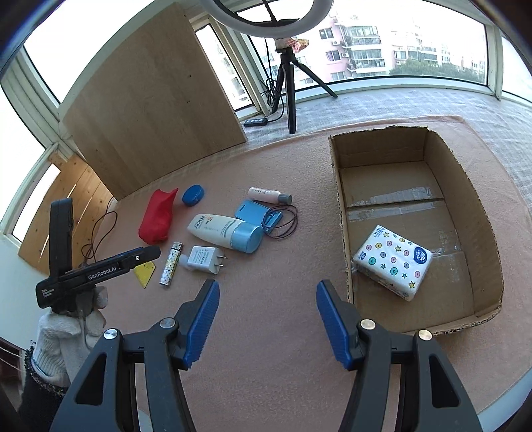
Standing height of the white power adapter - 22 mm
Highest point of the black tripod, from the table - 153 mm
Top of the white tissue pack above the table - 40 mm
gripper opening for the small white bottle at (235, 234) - 43 mm
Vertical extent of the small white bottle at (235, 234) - 28 mm
